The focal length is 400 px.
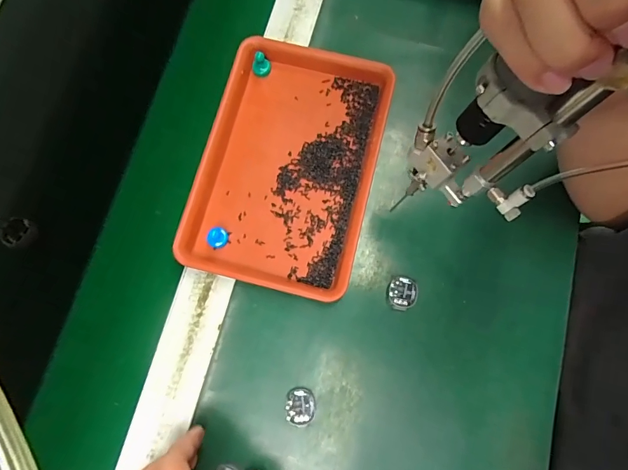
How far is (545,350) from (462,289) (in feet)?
0.28

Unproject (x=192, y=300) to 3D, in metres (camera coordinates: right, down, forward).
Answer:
(-0.109, 0.059, 0.359)

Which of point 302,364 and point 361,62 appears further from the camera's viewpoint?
point 361,62

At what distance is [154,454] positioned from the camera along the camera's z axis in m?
0.33

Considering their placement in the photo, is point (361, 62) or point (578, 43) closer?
point (578, 43)

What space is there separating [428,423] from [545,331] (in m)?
0.13

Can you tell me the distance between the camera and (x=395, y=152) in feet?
1.28

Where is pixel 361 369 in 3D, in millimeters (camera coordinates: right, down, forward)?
(42, 118, 349)

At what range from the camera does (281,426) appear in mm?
334

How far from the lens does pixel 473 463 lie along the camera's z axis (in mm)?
335

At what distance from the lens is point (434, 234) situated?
14.28 inches

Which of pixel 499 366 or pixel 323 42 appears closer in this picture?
pixel 499 366

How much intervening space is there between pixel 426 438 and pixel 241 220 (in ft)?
0.82

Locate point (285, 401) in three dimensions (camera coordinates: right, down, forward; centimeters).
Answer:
(-2.5, 14.1, 33.8)

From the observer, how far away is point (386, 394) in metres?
0.34

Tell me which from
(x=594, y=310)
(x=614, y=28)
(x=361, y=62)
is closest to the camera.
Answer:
(x=614, y=28)

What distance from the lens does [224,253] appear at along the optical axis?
367 mm

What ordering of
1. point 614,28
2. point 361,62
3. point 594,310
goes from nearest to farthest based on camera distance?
point 614,28, point 594,310, point 361,62

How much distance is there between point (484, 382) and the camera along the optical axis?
1.148 feet

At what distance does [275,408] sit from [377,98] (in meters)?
0.31

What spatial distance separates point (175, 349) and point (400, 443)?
0.691 ft

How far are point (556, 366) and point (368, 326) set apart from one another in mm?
166

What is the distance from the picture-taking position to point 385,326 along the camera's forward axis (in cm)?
35.8
